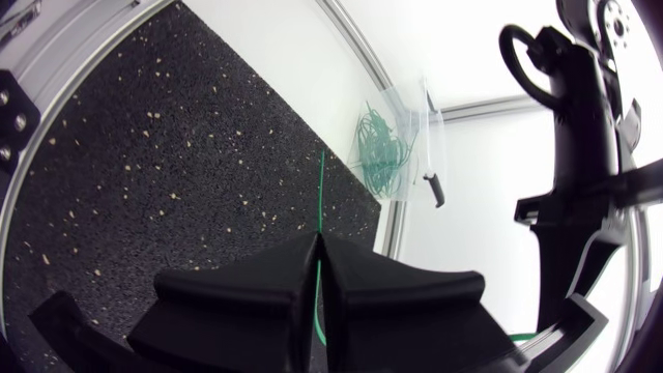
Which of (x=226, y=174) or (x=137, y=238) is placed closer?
(x=137, y=238)

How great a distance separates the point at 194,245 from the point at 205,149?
0.10 meters

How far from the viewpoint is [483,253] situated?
458 millimetres

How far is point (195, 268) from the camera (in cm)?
21.0

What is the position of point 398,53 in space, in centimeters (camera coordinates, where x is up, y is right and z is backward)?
(35.3, 22.3, -59.5)

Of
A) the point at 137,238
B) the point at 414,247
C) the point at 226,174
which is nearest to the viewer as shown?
the point at 137,238

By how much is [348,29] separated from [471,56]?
36.2 centimetres

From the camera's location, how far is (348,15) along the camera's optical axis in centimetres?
52.4

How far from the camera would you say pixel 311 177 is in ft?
1.23

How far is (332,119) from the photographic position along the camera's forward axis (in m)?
0.46

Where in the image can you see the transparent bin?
(408, 109)

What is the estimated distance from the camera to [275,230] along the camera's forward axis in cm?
30.5

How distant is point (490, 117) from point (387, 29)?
1.451ft

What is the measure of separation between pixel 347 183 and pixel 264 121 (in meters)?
0.21

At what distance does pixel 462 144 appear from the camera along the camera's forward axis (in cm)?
65.2

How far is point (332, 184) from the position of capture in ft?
1.37

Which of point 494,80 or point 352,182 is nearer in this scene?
point 352,182

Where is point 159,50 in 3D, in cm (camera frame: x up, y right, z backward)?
(14.1, -18.4, -19.1)
